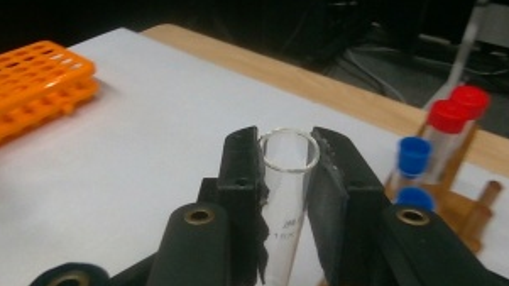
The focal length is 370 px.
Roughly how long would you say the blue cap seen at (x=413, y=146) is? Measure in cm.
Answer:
About 2.1 cm.
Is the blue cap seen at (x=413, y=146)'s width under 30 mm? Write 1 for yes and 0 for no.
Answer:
1
